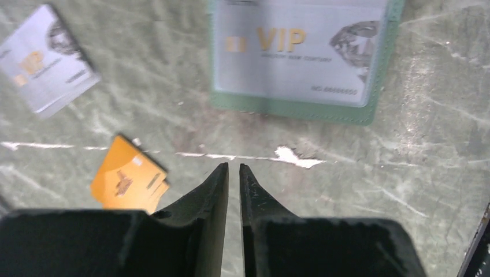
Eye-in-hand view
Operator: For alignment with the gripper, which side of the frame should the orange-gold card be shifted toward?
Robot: Right
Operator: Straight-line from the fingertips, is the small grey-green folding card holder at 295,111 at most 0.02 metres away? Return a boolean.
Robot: False
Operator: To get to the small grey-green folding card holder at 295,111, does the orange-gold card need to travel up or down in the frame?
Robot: Up
